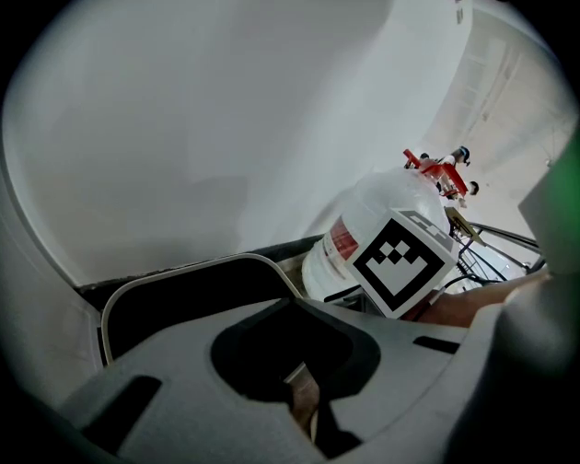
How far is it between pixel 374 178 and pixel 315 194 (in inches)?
6.94

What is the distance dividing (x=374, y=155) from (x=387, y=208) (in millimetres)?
216

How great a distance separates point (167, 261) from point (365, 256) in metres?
0.31

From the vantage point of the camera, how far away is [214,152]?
145 millimetres

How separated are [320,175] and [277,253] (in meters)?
0.26

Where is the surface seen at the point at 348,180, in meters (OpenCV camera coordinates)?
(0.174, -0.152, 0.382)

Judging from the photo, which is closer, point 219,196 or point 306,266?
point 219,196

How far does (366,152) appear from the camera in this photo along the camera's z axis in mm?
331

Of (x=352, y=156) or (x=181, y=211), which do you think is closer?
(x=181, y=211)

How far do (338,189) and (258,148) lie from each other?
10.88 inches

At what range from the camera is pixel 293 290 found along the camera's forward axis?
8.46 inches

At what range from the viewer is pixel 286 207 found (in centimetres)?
31.1

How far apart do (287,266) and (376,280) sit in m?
0.41

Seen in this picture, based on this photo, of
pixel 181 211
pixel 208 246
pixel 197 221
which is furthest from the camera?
pixel 208 246

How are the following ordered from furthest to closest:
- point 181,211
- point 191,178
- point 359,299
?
point 181,211 → point 191,178 → point 359,299

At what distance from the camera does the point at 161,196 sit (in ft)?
0.45

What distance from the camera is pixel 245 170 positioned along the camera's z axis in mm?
190

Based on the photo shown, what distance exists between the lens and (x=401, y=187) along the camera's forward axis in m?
0.26

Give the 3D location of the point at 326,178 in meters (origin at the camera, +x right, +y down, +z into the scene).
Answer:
(0.088, -0.130, 0.317)

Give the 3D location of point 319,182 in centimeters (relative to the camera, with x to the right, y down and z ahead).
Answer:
(6.8, -11.6, 31.3)

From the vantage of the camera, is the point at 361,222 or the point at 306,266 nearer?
the point at 361,222

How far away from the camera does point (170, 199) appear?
147 millimetres

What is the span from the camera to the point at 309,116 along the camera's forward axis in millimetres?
178
